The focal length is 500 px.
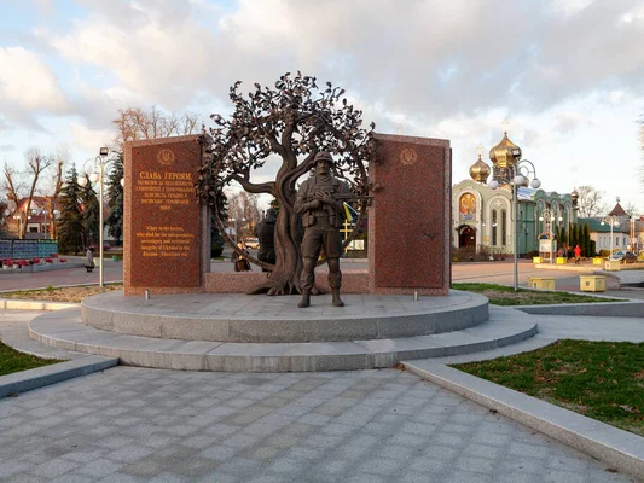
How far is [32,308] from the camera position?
1215cm

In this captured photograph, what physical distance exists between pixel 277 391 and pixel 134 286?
5.89 m

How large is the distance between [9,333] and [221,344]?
4.25 m

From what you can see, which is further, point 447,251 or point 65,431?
point 447,251

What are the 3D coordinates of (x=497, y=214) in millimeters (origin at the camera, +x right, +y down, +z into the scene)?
(18747, -2912, 53054)

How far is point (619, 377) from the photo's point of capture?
545cm

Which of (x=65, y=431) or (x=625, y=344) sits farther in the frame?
(x=625, y=344)

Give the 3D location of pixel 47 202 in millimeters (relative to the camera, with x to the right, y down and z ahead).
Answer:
(-32839, -4705, 59304)

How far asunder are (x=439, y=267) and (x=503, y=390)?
5407mm

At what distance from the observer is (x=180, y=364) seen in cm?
612

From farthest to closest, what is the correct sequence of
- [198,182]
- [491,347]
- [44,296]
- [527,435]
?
[44,296], [198,182], [491,347], [527,435]

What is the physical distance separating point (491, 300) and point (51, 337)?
9751mm

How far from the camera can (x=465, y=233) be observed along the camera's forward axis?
54675 millimetres

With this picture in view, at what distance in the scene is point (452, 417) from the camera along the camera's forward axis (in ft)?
14.6

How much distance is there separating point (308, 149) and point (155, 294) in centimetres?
428

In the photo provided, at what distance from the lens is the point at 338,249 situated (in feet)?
26.5

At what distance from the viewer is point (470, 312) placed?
800cm

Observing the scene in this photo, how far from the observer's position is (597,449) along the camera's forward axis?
3.56 meters

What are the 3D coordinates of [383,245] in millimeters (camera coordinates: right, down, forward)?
(1262, 86, 10150)

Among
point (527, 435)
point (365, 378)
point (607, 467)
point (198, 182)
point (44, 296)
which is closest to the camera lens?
point (607, 467)

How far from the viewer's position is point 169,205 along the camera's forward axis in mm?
10090

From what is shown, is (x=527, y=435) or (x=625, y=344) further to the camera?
(x=625, y=344)

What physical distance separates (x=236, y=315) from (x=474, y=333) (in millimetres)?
3575
